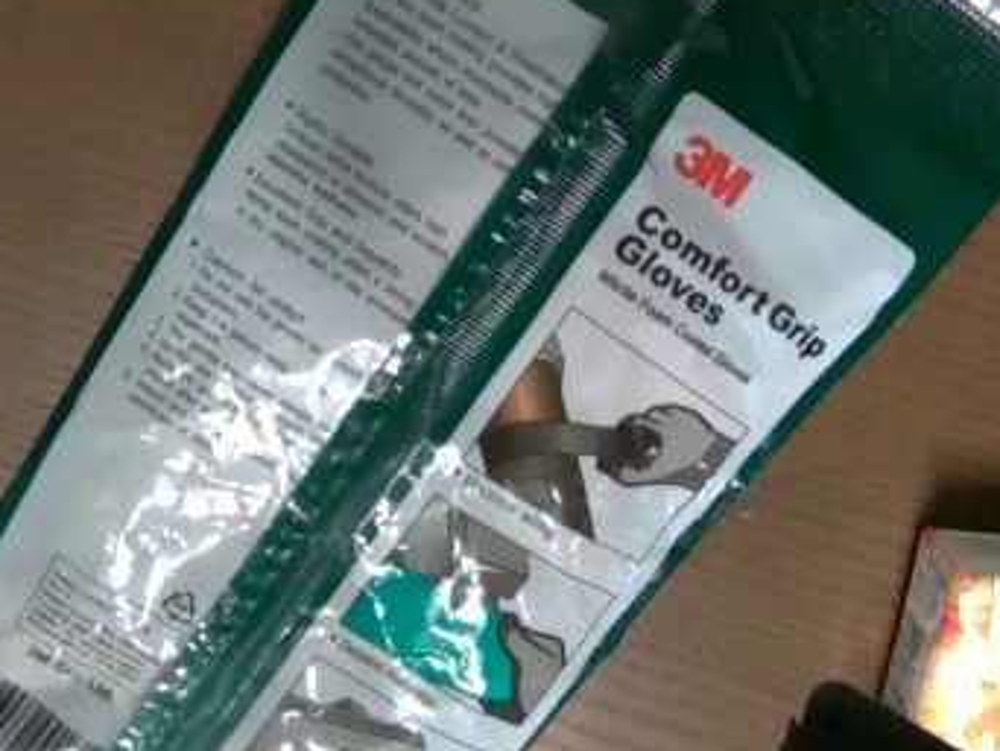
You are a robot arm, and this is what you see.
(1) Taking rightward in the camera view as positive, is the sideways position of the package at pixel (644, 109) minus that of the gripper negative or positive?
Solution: positive
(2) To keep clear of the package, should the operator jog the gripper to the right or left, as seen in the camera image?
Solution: left
